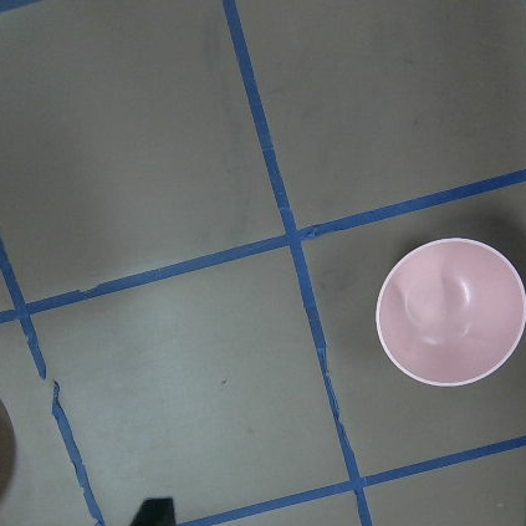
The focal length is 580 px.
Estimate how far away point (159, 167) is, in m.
0.482
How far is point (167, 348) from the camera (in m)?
0.513
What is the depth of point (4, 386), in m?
0.516
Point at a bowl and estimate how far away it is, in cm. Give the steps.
Position in the image: (453, 299)
Opposite edges: (397, 366), (505, 258)
Size in the image = sqrt((505 - 397)^2 + (366 - 258)^2) = 153 px
Physical size ≈ 12.3 cm
Depth = focal length * physical size / size in the image = 580 * 12.3 / 153 = 46.6 cm
